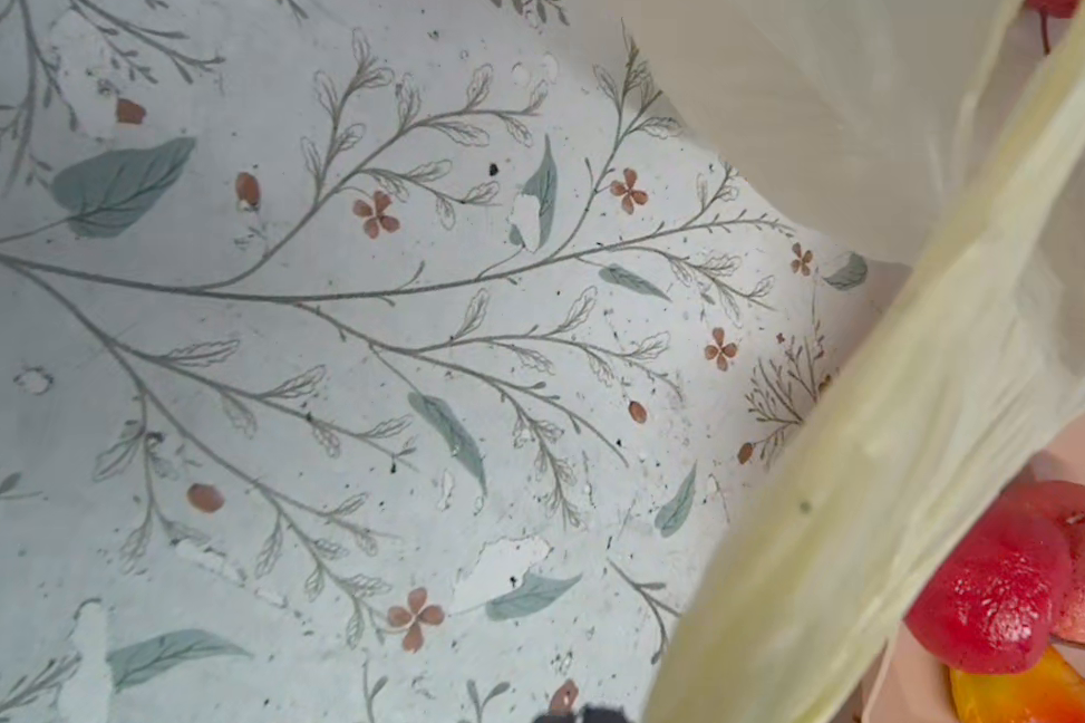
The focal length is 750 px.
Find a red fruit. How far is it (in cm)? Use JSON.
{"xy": [987, 603], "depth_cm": 25.7}
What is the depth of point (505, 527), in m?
0.217
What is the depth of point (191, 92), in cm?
18.5
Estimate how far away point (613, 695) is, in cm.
23.1
